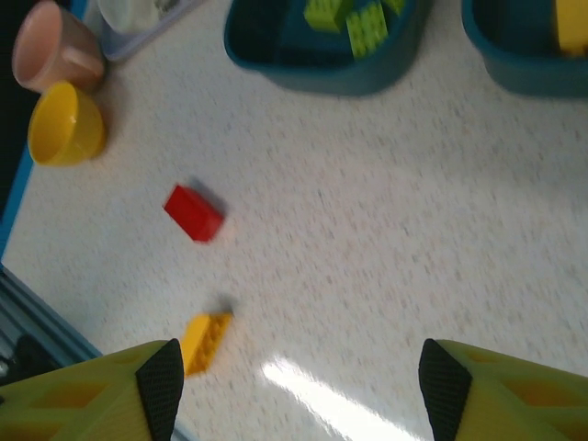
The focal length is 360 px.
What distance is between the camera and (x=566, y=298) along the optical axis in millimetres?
218

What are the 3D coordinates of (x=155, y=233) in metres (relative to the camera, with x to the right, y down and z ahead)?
(-0.159, 0.011, 0.410)

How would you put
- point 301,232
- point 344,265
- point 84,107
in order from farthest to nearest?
point 84,107
point 301,232
point 344,265

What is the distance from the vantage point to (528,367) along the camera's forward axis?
0.071 metres

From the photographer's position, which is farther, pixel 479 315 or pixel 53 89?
pixel 53 89

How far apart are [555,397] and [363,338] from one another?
0.218m

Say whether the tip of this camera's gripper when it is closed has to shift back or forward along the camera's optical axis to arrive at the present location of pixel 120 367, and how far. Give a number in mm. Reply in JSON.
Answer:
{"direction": "back", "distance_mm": 19}

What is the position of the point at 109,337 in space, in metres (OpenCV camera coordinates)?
(-0.219, 0.134, 0.421)

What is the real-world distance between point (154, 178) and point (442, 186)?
32.0 centimetres

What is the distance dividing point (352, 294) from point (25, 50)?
0.556m

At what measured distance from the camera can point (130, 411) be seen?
2.66 inches

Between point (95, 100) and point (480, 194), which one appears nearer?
point (480, 194)

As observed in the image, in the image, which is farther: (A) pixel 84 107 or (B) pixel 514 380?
(A) pixel 84 107

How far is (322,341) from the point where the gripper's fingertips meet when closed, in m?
0.208

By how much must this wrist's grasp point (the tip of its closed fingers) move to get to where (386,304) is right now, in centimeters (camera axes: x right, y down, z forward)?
(6.7, 2.6, 17.8)

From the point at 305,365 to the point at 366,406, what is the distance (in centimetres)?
5.7

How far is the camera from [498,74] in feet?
0.727

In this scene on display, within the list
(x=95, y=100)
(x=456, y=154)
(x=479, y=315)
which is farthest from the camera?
(x=95, y=100)

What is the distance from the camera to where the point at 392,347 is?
0.866 ft

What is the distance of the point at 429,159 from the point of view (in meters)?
0.272

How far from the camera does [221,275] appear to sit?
35.3 cm

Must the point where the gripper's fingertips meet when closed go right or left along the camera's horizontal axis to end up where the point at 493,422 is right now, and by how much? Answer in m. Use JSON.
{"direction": "right", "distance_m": 0.032}

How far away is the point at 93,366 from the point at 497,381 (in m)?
0.081

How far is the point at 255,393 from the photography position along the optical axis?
1.030ft

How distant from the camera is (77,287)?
1.540 ft

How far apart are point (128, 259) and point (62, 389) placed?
15.31 inches

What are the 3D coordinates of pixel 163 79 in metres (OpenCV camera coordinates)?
(-0.166, -0.182, 0.448)
